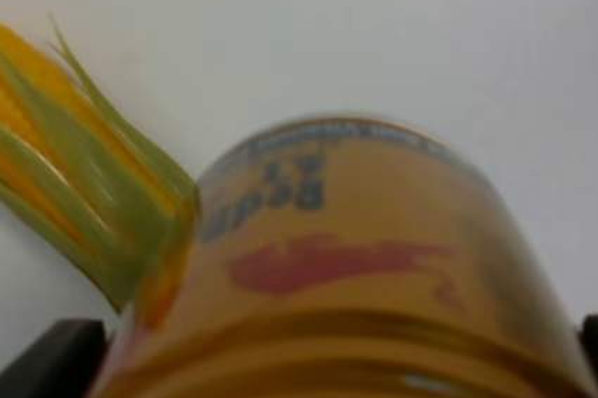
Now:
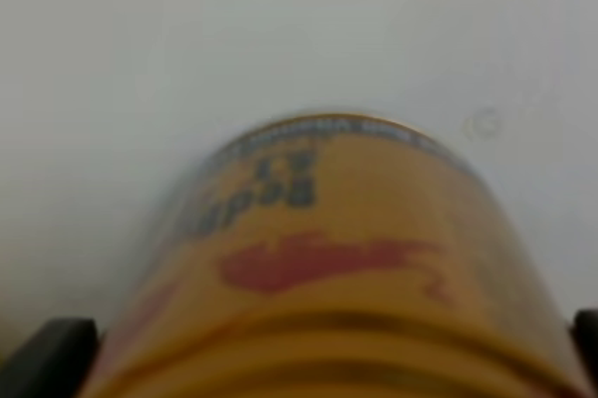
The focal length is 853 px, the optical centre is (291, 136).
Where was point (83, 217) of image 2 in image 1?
[127, 15]
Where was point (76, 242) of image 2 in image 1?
[122, 29]
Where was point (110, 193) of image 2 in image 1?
[143, 3]
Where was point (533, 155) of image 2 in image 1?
out of view
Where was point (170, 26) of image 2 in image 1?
out of view
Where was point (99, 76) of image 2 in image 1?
out of view
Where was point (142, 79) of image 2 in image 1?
out of view
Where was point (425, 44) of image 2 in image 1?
out of view
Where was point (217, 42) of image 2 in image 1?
out of view
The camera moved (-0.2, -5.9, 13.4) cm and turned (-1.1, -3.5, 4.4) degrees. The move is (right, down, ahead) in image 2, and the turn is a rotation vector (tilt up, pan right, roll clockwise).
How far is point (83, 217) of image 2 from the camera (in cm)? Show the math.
In image 1: (127, 15)
Lens distortion: small
Corrected for the turn = (127, 15) rotated by (1.1, 3.5, -4.4) degrees = (171, 10)
Parallax in y = 10 - 217 = -207 px
Pixels from centre = 10 - 136 = -126 px
Depth = (focal length * move down - pixels from centre * move ahead) / parallax = (853 * (-5.9) - (-126) * 13.4) / (-207) = (-5032.7 - (-1688.4)) / (-207) = -3344.3 / (-207) = 16.2 cm
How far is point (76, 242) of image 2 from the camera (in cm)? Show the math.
In image 1: (122, 29)
Lens distortion: small
Corrected for the turn = (122, 29) rotated by (1.1, 3.5, -4.4) degrees = (167, 25)
Parallax in y = 25 - 242 = -217 px
Pixels from centre = 25 - 136 = -111 px
Depth = (focal length * move down - pixels from centre * move ahead) / parallax = (853 * (-5.9) - (-111) * 13.4) / (-217) = (-5032.7 - (-1487.4)) / (-217) = -3545.3 / (-217) = 16.3 cm
